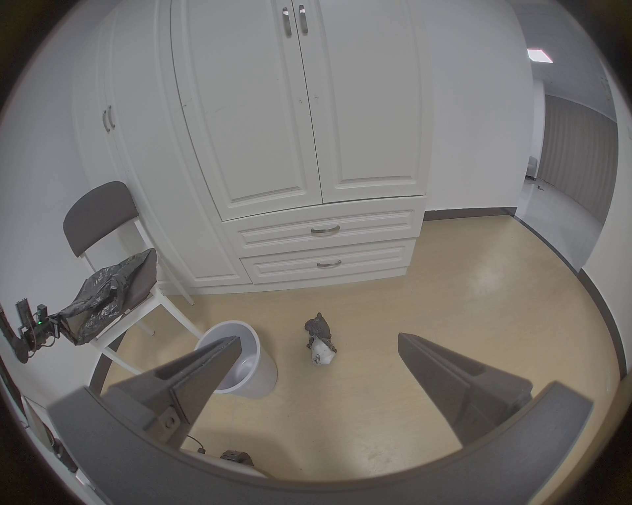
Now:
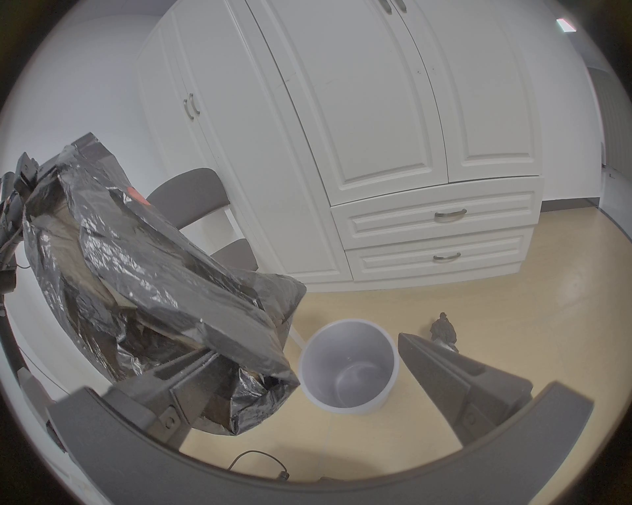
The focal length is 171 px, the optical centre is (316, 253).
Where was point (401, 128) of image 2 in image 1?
[278, 155]
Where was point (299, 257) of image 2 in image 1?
[203, 264]
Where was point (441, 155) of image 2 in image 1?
[315, 180]
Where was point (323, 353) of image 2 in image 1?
hidden
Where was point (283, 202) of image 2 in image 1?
[183, 215]
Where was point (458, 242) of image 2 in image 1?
[338, 252]
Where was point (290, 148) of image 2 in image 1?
[185, 169]
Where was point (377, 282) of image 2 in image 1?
[273, 284]
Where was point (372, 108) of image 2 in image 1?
[253, 137]
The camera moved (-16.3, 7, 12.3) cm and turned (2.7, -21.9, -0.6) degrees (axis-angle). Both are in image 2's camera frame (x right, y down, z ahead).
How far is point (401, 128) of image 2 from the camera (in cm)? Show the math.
In image 1: (278, 155)
Lens distortion: too large to triangulate
Depth by eye ~ 38.4 cm
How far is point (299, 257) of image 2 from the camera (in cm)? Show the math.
In image 1: (203, 264)
Lens distortion: too large to triangulate
Depth by eye ~ 79.0 cm
